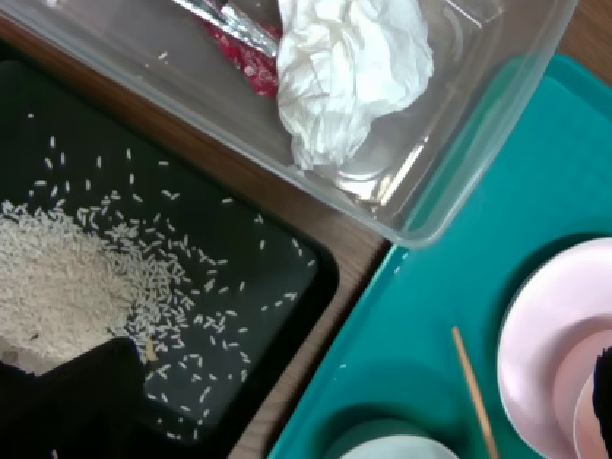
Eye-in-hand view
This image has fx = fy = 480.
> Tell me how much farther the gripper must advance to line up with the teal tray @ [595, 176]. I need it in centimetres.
Roughly 28.4 cm.
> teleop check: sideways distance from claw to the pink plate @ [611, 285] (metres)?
0.196 m to the right, more or less.
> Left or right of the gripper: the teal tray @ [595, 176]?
Right, judging by the image.
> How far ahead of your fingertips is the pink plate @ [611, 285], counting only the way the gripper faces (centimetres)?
Close to 24.5 cm.
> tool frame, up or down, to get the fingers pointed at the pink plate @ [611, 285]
It's down in the gripper's frame.
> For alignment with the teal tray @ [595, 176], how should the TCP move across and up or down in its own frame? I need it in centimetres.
It's 18.2 cm to the right and 8.2 cm down in the gripper's frame.
